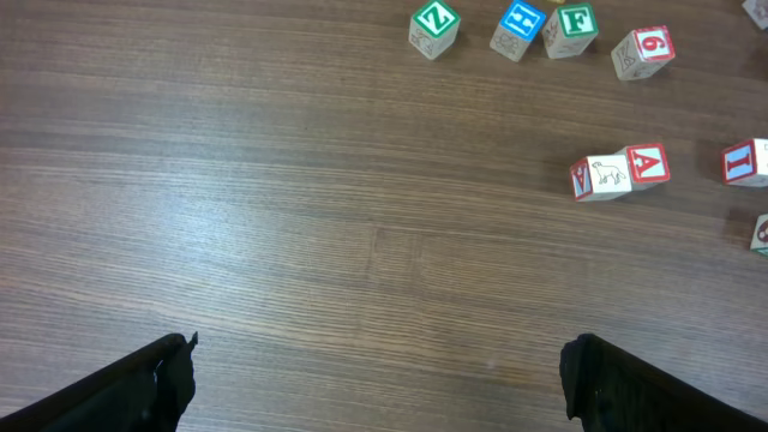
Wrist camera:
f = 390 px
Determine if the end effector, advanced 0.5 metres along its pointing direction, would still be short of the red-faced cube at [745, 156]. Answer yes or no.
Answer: no
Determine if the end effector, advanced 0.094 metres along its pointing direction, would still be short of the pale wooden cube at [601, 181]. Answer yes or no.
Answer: yes
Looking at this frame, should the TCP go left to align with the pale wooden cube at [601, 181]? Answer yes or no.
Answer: no
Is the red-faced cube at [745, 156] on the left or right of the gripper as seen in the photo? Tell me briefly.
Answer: Easy: right.
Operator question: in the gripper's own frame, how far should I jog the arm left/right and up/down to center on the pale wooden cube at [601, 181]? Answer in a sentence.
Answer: Shift 0.161 metres right and 0.031 metres down.
